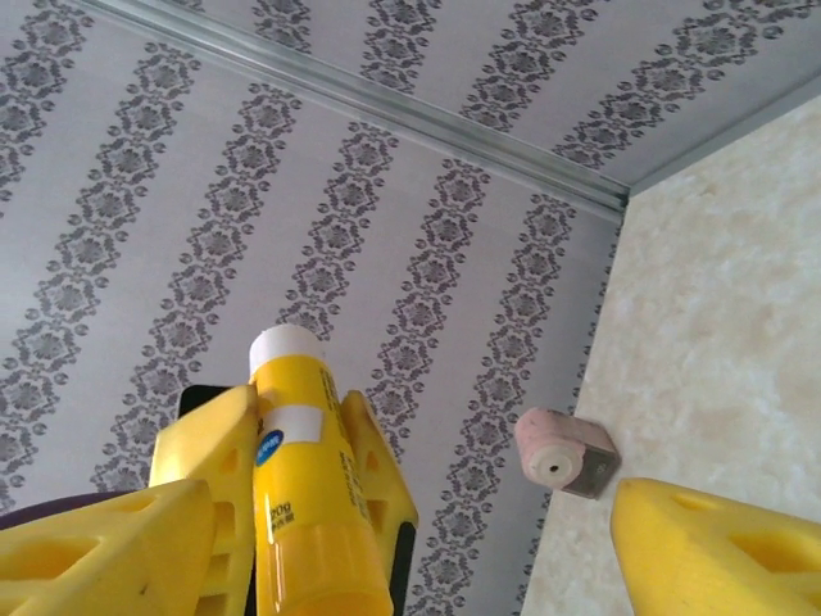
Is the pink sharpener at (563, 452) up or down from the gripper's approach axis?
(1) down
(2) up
1
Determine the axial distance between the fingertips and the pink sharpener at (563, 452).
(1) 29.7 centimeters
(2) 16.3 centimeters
1
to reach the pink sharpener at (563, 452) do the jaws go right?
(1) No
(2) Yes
2
